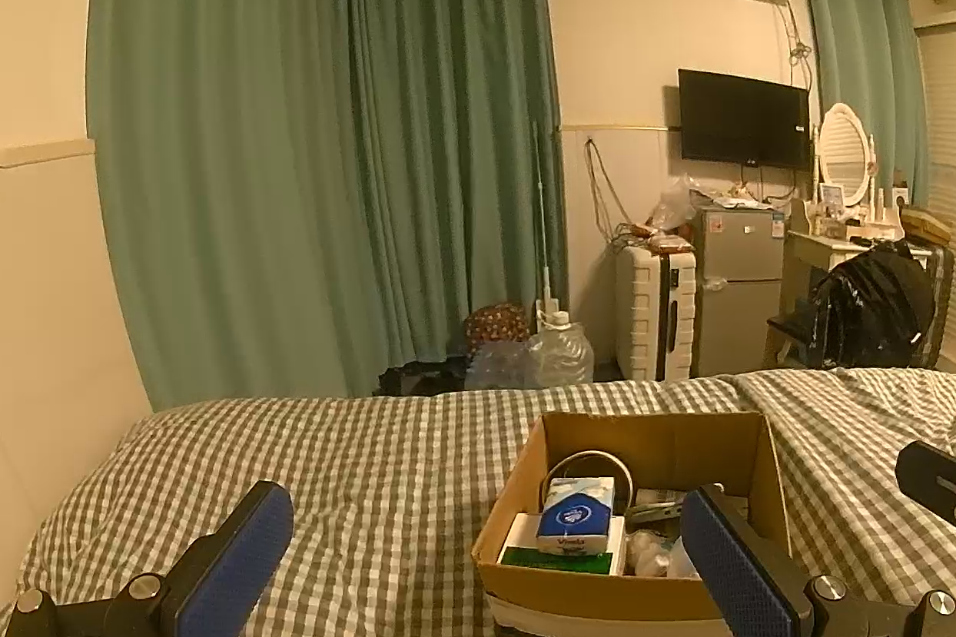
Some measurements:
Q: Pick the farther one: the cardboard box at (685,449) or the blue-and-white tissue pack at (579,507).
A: Probably the cardboard box.
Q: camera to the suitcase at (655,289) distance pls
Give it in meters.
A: It's about 1.775 meters away.
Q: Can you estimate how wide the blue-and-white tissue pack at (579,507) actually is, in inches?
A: It's about 2.0 inches across.
